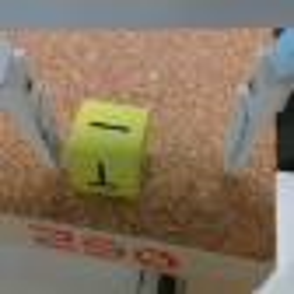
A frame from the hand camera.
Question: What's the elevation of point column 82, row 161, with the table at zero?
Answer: Around 1.1 inches.

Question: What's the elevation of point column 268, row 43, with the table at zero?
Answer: Around 0.0 inches.

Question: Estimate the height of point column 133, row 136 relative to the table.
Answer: Around 1.4 inches.

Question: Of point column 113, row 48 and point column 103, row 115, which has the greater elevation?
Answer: Point column 103, row 115.

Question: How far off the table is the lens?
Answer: Around 6.5 inches.

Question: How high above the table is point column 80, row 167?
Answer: Around 0.9 inches.

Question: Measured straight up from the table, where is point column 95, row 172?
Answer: Around 0.8 inches.

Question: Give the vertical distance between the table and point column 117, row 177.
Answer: Around 0.8 inches.

